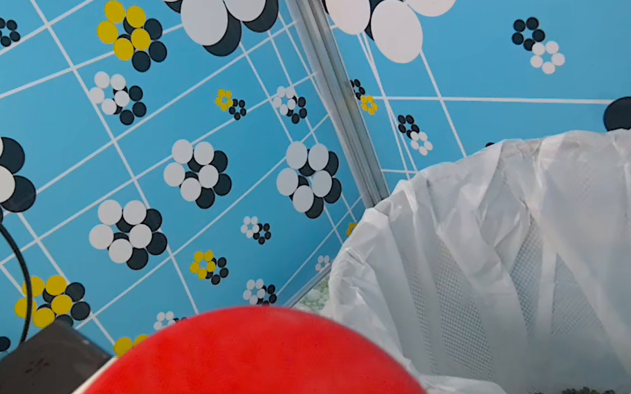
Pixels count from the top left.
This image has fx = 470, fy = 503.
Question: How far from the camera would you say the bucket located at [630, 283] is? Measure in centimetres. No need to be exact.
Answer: Roughly 38 cm from the viewpoint.

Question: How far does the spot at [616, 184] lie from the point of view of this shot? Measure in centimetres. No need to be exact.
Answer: Roughly 36 cm from the viewpoint.

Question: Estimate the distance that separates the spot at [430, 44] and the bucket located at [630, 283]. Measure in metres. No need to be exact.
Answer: About 0.40 m.

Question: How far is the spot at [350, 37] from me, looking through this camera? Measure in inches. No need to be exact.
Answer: It's roughly 30 in from the lens.

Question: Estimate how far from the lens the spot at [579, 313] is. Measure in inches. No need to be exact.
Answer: Looks like 17 in.

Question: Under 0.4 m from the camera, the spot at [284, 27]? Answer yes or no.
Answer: No

